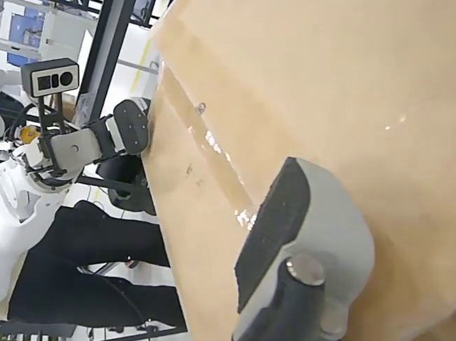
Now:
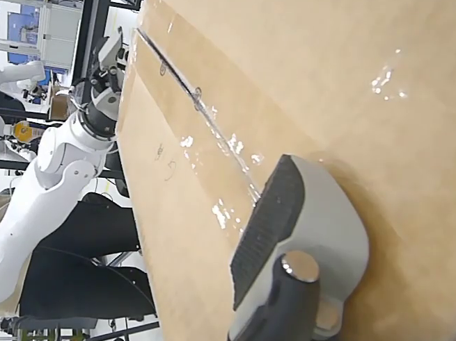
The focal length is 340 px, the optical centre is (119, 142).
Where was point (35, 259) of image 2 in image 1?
[27, 264]
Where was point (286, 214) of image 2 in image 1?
on the gripper
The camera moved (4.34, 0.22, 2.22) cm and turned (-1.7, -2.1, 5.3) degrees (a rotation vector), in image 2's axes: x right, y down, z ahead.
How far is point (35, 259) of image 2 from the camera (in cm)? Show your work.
Same point in image 1: (27, 264)
Lens distortion: small
Without the rotation = (27, 264) rotated by (1.7, 2.1, -5.3) degrees = (52, 259)
Parallax in x = 52 - 35 = 17 px
Pixels from centre = 52 - 119 = -67 px
Depth = (focal length * move right - pixels from centre * move ahead) / parallax = (340 * 4.34 - (-67) * 2.22) / 17 = (1475.6 - (-148.74)) / 17 = 1624.34 / 17 = 95.5 cm
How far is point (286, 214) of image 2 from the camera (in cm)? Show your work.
Same point in image 1: it moves with the camera, so can't triangulate
Depth: about 8.2 cm
